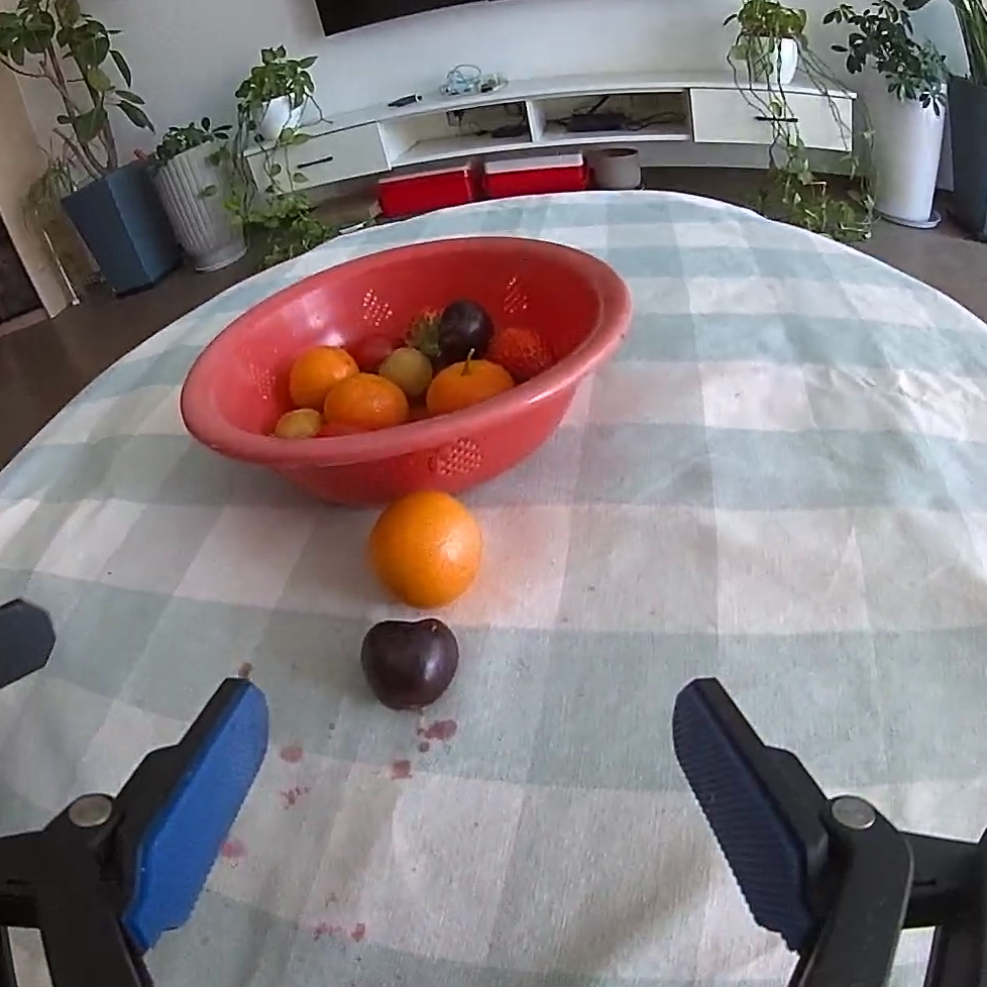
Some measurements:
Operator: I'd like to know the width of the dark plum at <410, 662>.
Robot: 29 mm
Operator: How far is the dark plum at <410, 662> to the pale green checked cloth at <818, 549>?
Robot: 146 mm
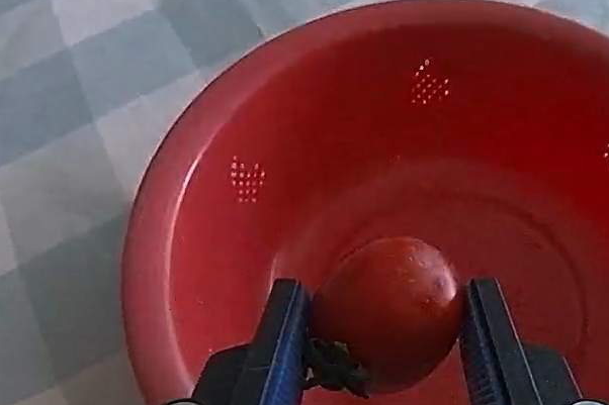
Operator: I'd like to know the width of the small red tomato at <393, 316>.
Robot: 27 mm
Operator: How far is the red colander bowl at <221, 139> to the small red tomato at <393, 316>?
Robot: 117 mm
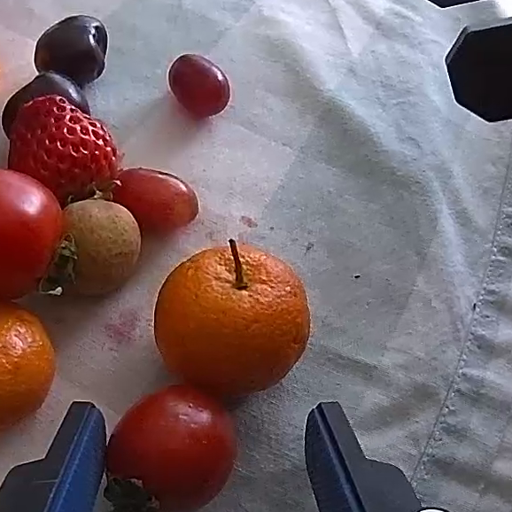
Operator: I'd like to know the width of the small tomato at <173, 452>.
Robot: 28 mm
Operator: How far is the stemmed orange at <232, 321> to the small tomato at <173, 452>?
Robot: 32 mm
